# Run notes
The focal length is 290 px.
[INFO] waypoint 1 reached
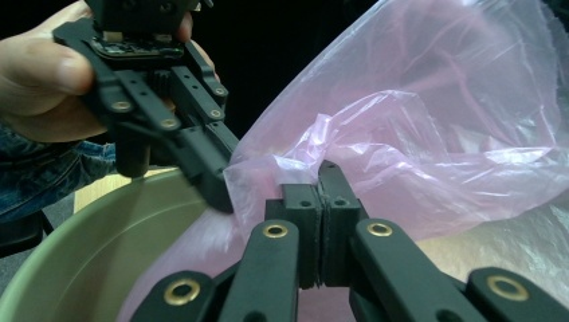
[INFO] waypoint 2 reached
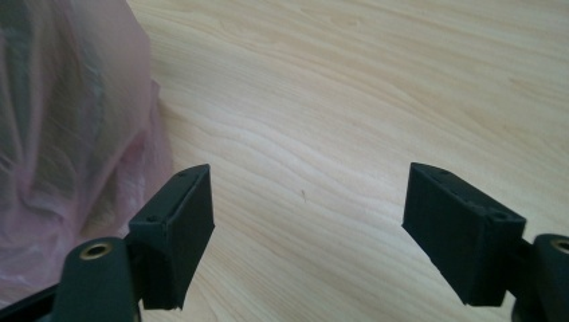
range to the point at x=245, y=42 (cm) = 31
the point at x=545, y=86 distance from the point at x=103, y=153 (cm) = 37
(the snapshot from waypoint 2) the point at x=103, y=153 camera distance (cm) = 22
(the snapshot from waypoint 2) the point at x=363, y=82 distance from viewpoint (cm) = 27
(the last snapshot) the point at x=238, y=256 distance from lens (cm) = 20
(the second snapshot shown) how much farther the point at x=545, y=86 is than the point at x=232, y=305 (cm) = 7
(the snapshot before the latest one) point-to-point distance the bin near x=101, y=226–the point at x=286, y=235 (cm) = 17
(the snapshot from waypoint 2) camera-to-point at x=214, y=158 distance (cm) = 24
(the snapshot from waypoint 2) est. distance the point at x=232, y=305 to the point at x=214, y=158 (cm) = 11
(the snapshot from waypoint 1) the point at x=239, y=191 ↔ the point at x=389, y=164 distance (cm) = 7
